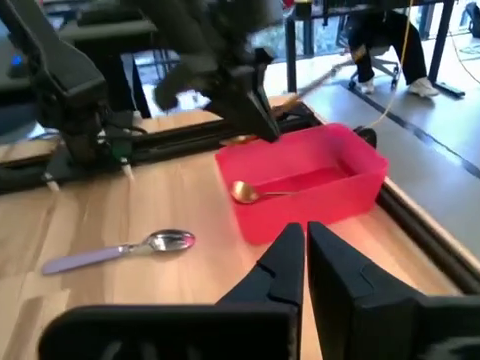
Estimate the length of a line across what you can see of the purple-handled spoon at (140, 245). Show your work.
True size ≈ 16.6 cm
Opposite edges: (46, 263), (193, 236)
Apparent size = √((193 - 46)² + (263 - 236)²) = 149 px
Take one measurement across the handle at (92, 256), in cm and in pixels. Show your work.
True size ≈ 8.7 cm
Opposite edges: (42, 269), (122, 249)
Apparent size = √((122 - 42)² + (269 - 249)²) = 82 px
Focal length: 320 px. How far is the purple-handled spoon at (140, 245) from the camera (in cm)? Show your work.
Distance from the camera = focal length · true size / apparent size = 320 · 16.6 / 149 = 35.7 cm
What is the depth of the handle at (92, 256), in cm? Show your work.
Distance from the camera = focal length · true size / apparent size = 320 · 8.7 / 82 = 34.0 cm
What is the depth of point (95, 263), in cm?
36.0
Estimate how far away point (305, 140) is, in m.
0.454
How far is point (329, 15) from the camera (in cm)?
202.3
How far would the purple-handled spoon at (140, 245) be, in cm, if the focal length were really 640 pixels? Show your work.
Distance from the camera = focal length · true size / apparent size = 640 · 16.6 / 149 = 71.3 cm
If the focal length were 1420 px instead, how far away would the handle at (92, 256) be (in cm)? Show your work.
Distance from the camera = focal length · true size / apparent size = 1420 · 8.7 / 82 = 150.7 cm
